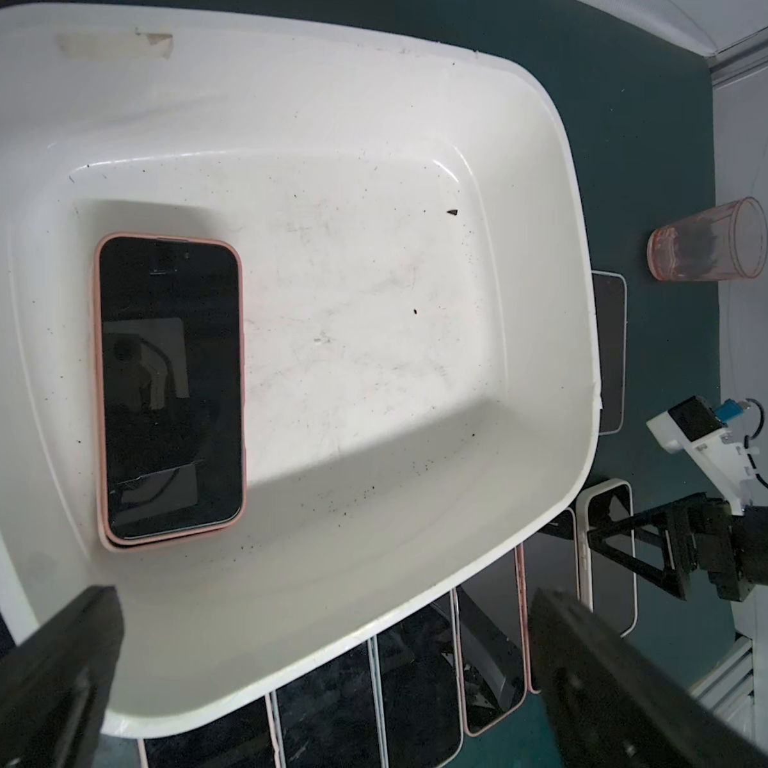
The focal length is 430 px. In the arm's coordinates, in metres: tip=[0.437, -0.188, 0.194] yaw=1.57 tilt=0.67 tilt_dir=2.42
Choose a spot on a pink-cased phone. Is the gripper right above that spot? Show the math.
Pink-cased phone: at (113, 542)
Where the gripper would land: (194, 475)
Gap right in the picture ≈ -0.038 m
Gap up in the picture ≈ -0.033 m
Picture right, in the arm's axes = (cos(yaw), sin(yaw)) = (cos(1.57), sin(1.57)) = (0.001, 1.000)
Picture up, in the arm's axes = (-sin(yaw), cos(yaw)) = (-1.000, 0.001)
Move = gap right × picture right + gap up × picture up = -0.038 × (0.001, 1.000) + (-0.033) × (-1.000, 0.001) = (0.033, -0.038) m
Goal = tip + move = (0.437, -0.188) + (0.033, -0.038) = (0.470, -0.226) m
Length of the move = √(0.033² + (-0.038)²) = 0.050 m
Lined up (within 0.02 m)? 0.050 ≥ 0.02, so no
